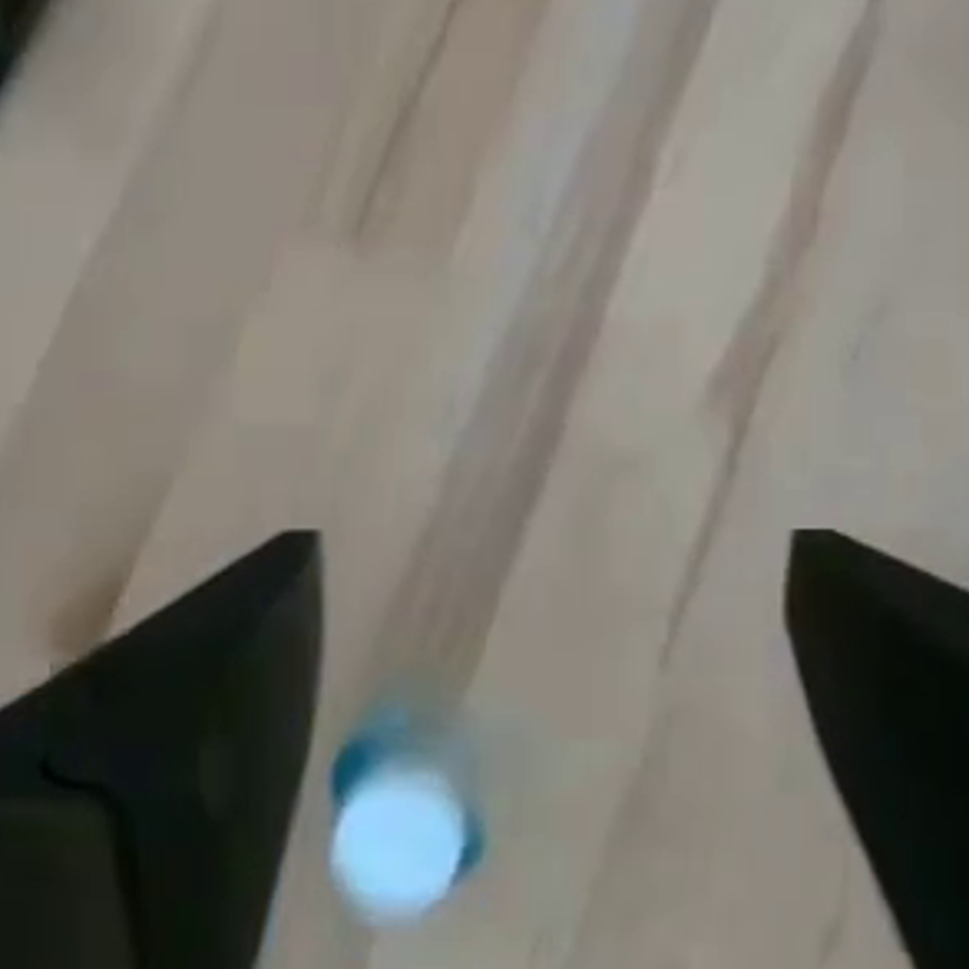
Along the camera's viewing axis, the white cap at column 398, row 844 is 0.186 metres out.
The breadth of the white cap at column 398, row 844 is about 0.026 metres.
